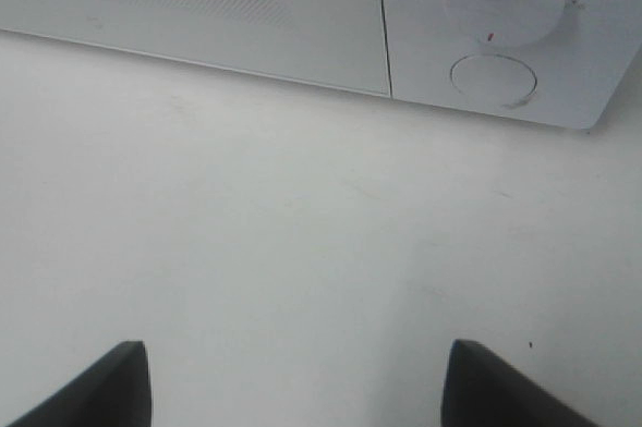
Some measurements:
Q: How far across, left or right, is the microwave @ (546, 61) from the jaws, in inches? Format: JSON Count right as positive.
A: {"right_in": 4.0}
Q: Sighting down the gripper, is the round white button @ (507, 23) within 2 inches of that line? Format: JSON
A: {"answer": false}
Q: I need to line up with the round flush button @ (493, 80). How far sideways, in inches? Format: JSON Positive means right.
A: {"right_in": 3.5}
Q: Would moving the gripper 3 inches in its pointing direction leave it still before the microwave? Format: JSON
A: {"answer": true}
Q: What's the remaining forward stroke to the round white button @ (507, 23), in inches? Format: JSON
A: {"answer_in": 3.6}
